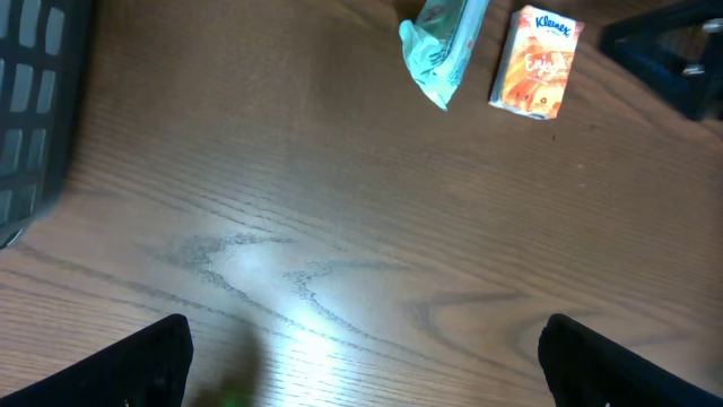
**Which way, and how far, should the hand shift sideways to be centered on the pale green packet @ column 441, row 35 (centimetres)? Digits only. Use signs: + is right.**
6

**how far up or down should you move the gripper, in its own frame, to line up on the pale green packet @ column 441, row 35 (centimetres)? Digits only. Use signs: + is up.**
7

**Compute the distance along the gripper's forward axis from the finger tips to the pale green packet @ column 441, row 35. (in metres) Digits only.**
0.22

